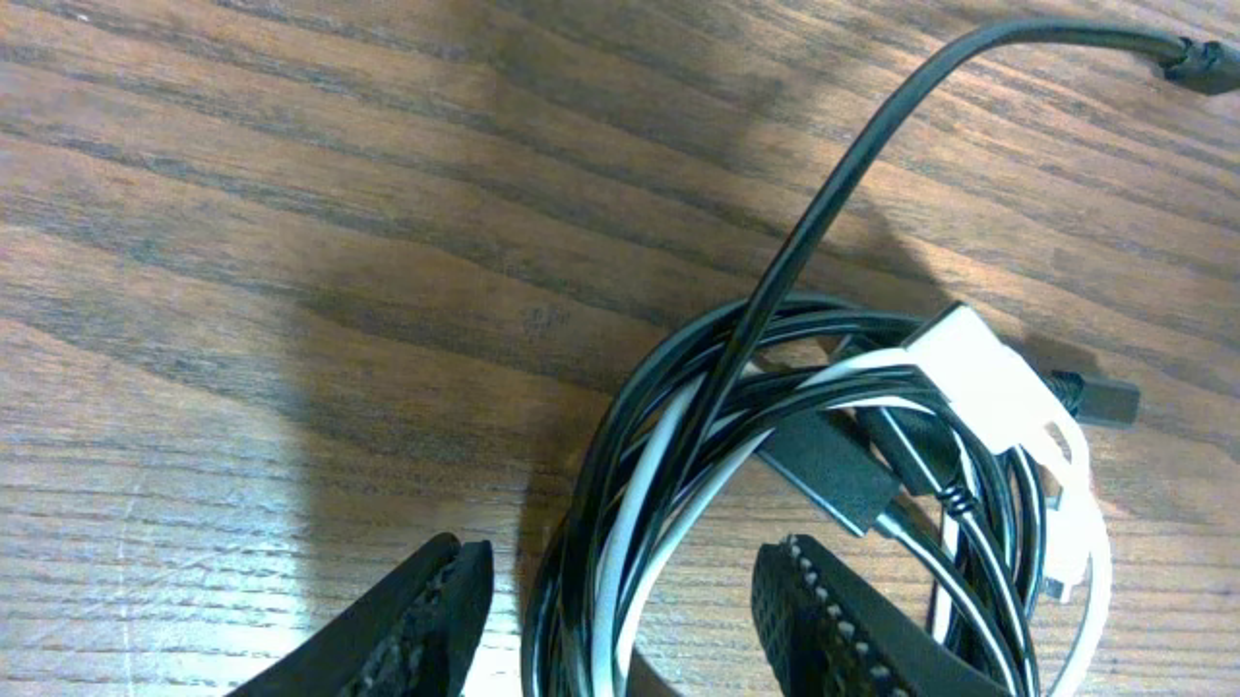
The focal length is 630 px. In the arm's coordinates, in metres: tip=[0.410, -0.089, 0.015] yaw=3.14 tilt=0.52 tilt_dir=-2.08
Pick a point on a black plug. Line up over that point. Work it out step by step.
Black plug: pixel (1204, 74)
Where the gripper would land: (604, 553)
Gap right in the image ≈ 0.148 m
Gap up in the image ≈ 0.100 m
Image right, in the arm's axes = (cos(yaw), sin(yaw)) = (cos(3.14), sin(3.14)) = (-1.000, 0.002)
Image up, in the arm's axes = (-sin(yaw), cos(yaw)) = (-0.002, -1.000)
Move = gap right × image right + gap up × image up = 0.148 × (-1.000, 0.002) + 0.100 × (-0.002, -1.000) = (-0.148, -0.100) m
New position = tip + move = (0.410, -0.089) + (-0.148, -0.100) = (0.262, -0.189) m
Length of the move = √((-0.148)² + (-0.100)²) = 0.179 m
Lined up before moving (within 0.02 m)? 0.179 ≥ 0.02, so no
